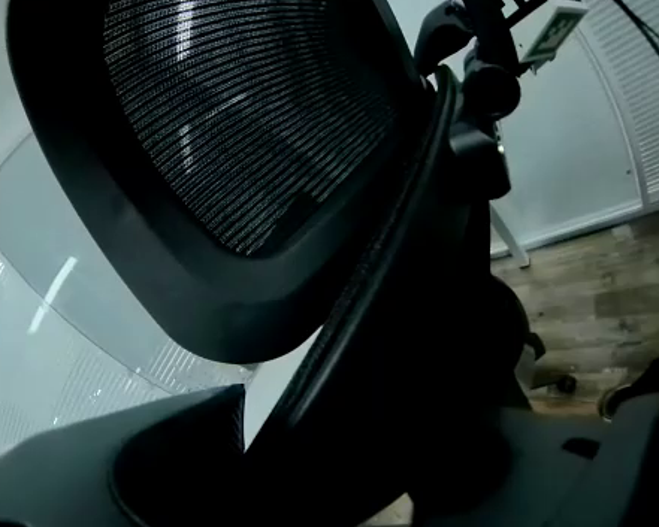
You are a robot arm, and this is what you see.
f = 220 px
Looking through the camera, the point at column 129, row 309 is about 64 cm away.
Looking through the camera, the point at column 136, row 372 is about 61 cm away.
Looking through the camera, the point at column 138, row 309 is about 65 cm away.
